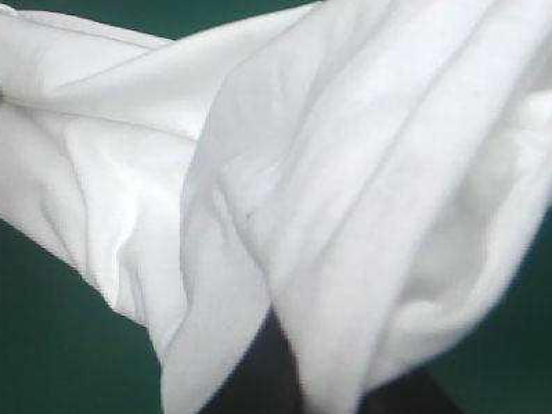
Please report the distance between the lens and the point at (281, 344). about 10.0 cm
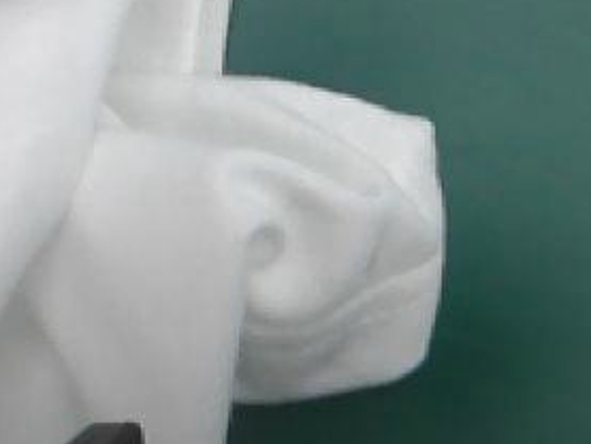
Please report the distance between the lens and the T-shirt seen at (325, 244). about 14.4 cm
